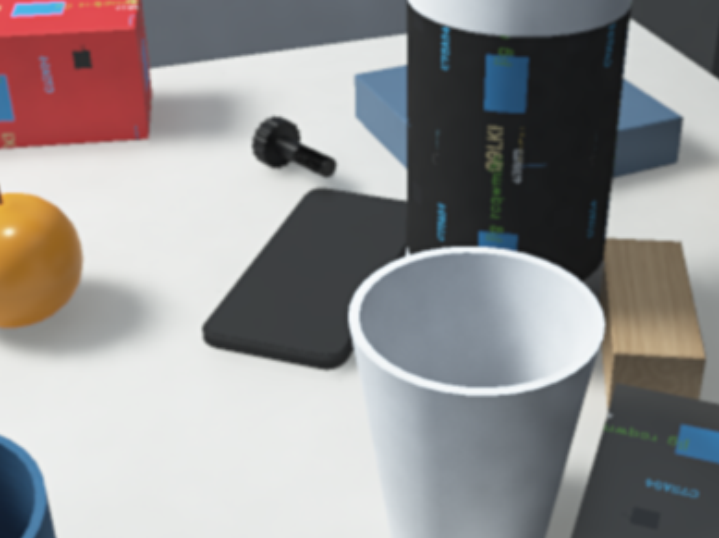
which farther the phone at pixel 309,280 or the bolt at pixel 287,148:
The bolt.
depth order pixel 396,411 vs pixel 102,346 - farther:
Pixel 102,346.
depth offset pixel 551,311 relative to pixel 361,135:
-293 millimetres.
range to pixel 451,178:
466 millimetres.
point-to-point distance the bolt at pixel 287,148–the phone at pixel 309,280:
120 millimetres.
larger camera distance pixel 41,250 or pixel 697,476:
Pixel 41,250.
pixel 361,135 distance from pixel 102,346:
238 millimetres.
